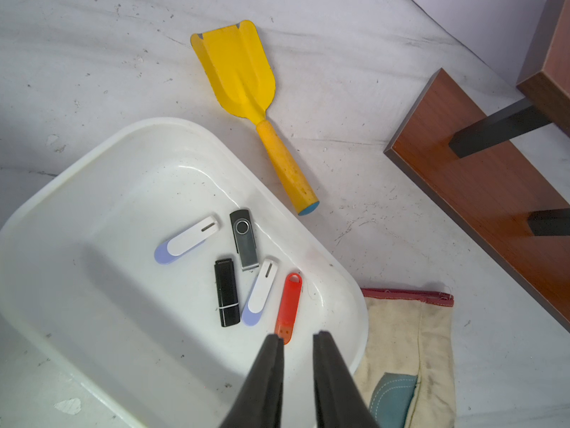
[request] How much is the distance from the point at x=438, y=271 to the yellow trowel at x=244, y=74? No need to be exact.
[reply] That's roughly 0.32 m.
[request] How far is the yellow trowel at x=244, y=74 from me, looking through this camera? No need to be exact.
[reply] 0.26 m or so.
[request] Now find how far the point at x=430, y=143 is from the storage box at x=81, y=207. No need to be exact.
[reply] Just about 0.38 m.
